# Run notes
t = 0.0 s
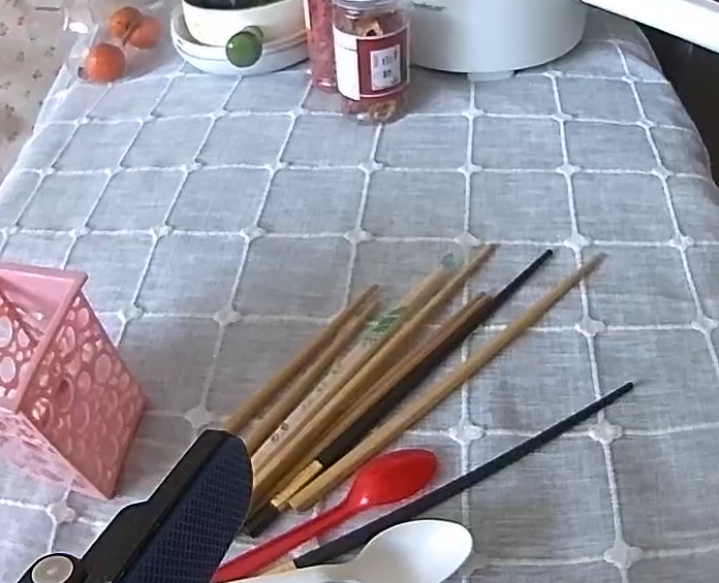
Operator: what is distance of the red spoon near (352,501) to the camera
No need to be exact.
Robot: 30 centimetres
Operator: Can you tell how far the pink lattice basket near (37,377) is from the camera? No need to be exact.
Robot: 25 centimetres
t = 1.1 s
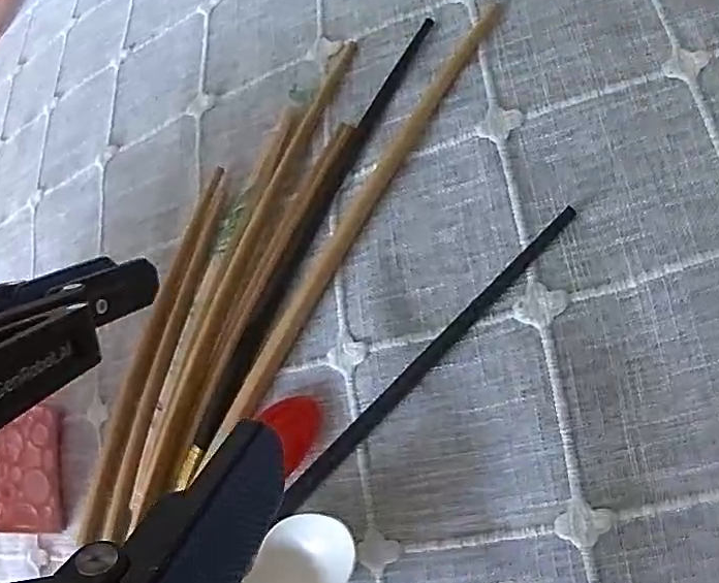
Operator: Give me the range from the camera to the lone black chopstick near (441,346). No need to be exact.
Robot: 21 centimetres
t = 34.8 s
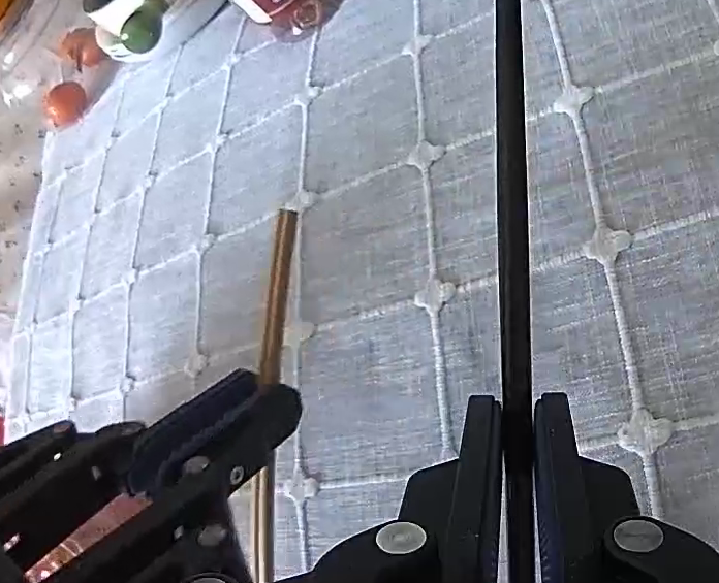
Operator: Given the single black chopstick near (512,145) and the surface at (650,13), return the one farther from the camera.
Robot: The surface at (650,13)
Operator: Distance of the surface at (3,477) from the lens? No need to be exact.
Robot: 16 centimetres
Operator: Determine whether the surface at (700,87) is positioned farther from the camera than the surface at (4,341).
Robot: No
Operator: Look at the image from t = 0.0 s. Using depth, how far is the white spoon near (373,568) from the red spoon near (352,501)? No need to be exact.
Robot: 4 centimetres
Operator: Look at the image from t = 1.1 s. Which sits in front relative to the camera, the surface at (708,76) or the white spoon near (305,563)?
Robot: The surface at (708,76)
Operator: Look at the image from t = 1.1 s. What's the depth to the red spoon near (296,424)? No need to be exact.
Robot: 23 centimetres
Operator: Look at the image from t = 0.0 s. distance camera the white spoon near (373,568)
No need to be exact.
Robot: 27 centimetres
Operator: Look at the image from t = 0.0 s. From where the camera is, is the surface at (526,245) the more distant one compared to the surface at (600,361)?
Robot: Yes
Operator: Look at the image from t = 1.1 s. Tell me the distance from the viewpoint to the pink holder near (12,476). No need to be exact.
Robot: 27 centimetres
